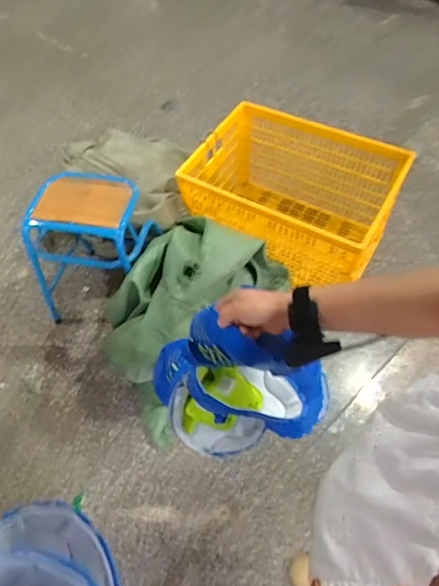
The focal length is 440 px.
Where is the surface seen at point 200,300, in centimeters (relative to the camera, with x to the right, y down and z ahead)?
(-5.5, 1.8, 129.1)

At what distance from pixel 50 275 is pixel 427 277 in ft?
5.19

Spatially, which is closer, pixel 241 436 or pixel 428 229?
pixel 241 436

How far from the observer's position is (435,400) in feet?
0.94

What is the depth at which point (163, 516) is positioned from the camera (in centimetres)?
132.4

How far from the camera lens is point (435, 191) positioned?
1.98 meters

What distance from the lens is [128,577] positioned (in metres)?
1.25

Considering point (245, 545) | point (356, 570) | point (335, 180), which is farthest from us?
point (335, 180)

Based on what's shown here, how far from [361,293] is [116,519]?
1.12 meters

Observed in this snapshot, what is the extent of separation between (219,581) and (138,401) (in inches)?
21.42

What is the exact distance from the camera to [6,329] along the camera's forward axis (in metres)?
1.67

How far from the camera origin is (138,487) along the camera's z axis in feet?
4.46

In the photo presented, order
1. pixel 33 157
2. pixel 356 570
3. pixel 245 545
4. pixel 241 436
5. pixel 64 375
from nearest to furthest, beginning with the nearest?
pixel 356 570, pixel 241 436, pixel 245 545, pixel 64 375, pixel 33 157

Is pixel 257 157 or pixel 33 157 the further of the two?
pixel 33 157

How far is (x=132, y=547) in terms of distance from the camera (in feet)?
4.22

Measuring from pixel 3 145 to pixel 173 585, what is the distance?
2.10 metres

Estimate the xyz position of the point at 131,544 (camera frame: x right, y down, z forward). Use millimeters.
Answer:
(-249, 706, 1288)

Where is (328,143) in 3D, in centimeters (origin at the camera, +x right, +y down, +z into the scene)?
(41.0, -56.6, 165.9)

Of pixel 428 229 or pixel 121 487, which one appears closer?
pixel 121 487

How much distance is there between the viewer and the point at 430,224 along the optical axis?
6.137 ft

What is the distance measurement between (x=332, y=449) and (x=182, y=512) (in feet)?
1.61

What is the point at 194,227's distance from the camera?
1.47 metres

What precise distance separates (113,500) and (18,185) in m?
1.54
